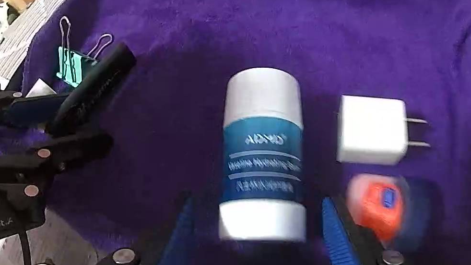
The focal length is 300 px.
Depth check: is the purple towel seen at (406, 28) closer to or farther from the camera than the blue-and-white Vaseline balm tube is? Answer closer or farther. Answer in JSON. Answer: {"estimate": "farther"}
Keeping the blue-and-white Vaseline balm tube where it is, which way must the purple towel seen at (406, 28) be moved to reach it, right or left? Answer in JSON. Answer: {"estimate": "left"}
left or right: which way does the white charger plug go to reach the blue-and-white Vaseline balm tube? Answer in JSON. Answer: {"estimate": "left"}
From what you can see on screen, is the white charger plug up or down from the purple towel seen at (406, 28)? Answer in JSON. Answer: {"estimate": "down"}
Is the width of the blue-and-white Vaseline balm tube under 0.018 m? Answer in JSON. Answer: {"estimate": false}
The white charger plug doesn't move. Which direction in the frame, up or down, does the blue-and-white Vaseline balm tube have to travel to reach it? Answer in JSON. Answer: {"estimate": "up"}
